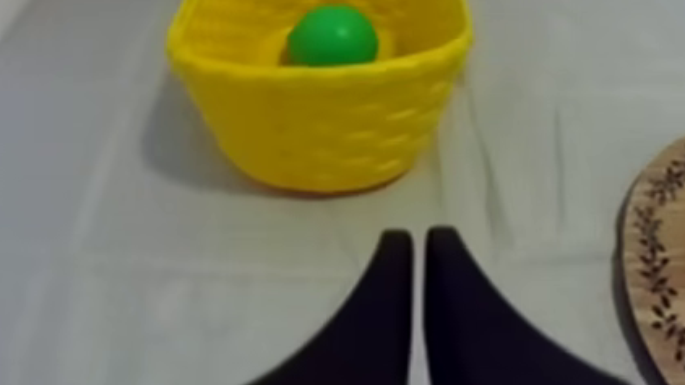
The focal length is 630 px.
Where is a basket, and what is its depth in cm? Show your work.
Location: (322, 129)
Endpoints: (168, 51), (466, 51)
Size in the image = 466 − 168 = 298 px
Actual size ≈ 18.2 cm
Depth = focal length × actual size / size in the image = 630 × 18.2 / 298 = 38.5 cm
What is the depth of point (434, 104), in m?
0.406
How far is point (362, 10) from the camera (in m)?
0.551
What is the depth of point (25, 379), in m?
0.322
